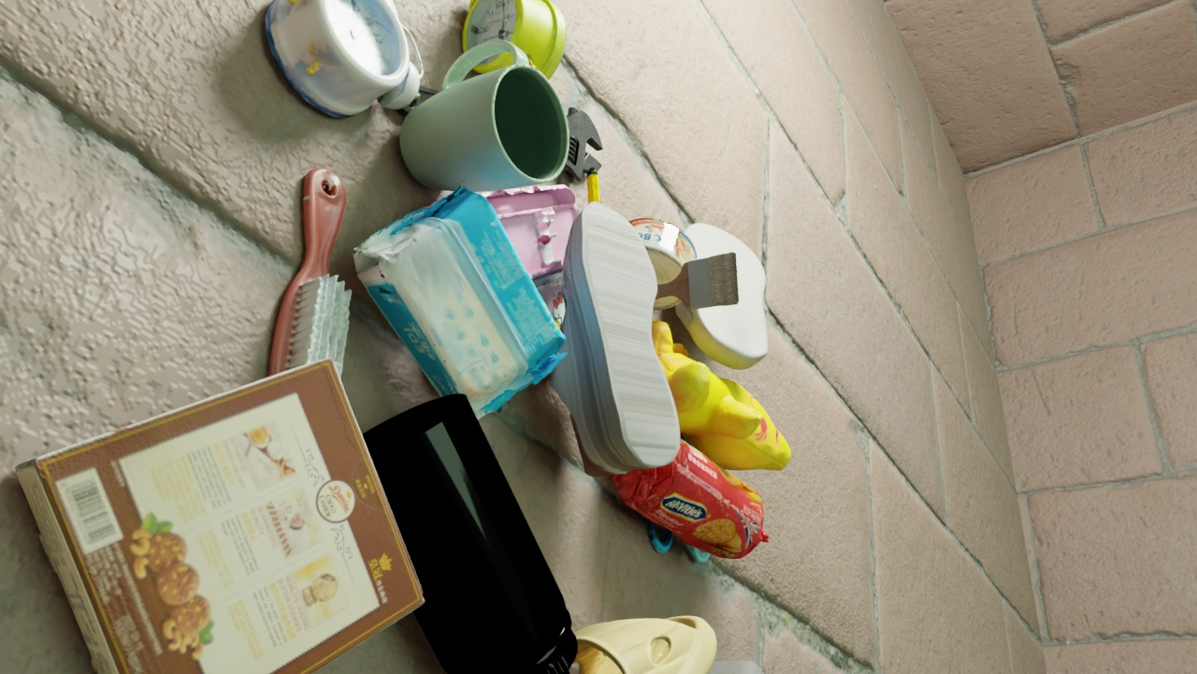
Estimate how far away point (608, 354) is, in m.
0.65
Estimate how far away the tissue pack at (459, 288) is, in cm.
57.2
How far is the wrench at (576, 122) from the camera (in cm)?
74.8
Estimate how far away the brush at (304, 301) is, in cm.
52.6
